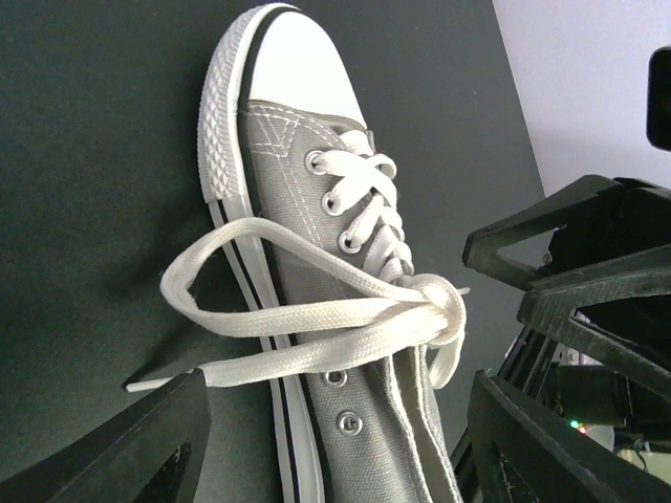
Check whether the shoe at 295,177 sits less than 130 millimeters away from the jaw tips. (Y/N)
Y
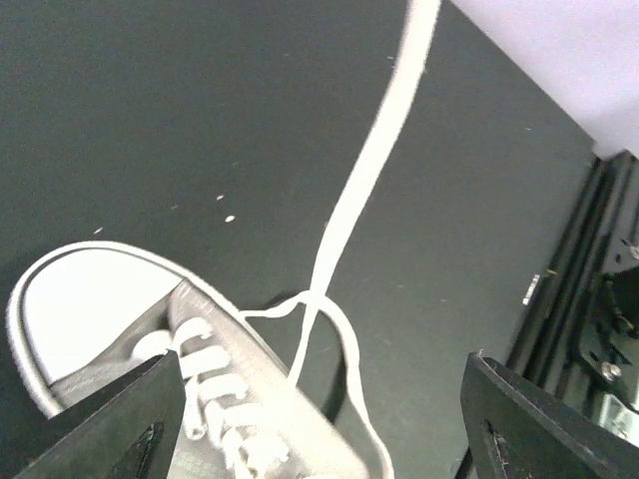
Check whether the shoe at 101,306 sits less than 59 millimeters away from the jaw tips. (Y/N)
N
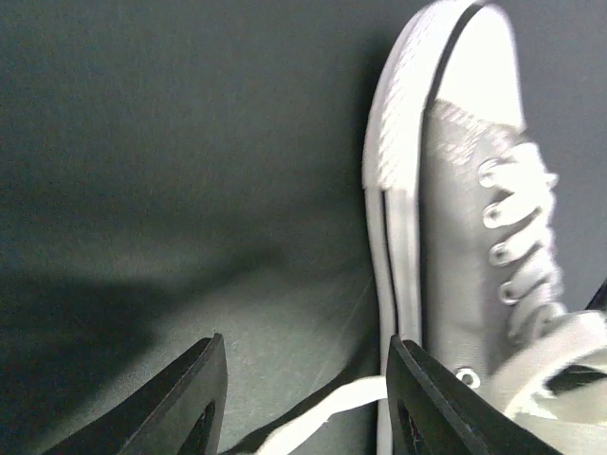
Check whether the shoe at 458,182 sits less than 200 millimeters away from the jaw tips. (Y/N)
Y
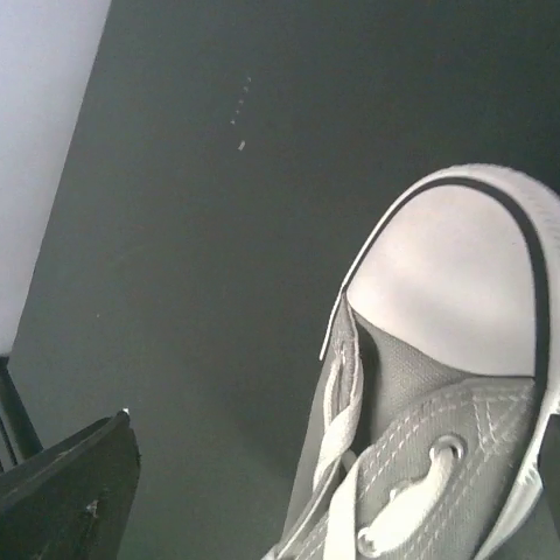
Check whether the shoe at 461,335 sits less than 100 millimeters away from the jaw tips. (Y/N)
Y
